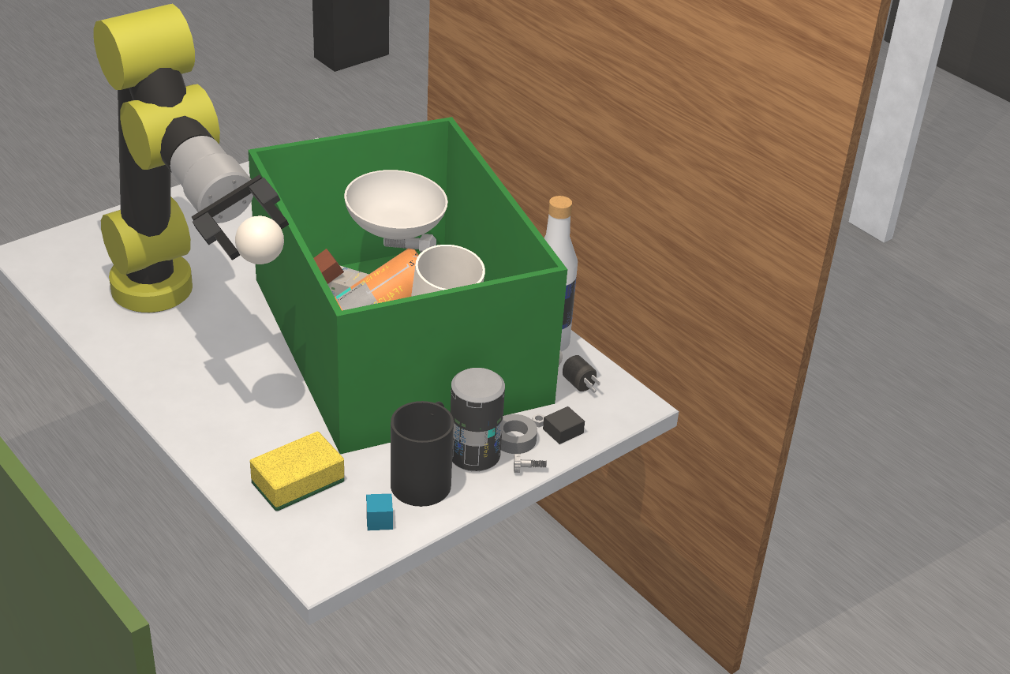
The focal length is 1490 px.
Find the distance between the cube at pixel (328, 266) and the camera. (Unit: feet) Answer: Roughly 6.8 feet.
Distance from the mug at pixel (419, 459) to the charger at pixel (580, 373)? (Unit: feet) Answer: Roughly 1.0 feet.
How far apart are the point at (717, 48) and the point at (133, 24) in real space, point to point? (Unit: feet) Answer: Roughly 2.5 feet.
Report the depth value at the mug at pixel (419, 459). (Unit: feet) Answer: Roughly 5.8 feet.
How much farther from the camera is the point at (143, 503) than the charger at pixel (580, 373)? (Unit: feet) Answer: Roughly 2.6 feet.
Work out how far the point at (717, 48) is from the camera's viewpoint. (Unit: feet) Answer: Roughly 6.7 feet.
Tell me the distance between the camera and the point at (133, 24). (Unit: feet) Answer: Roughly 5.9 feet.
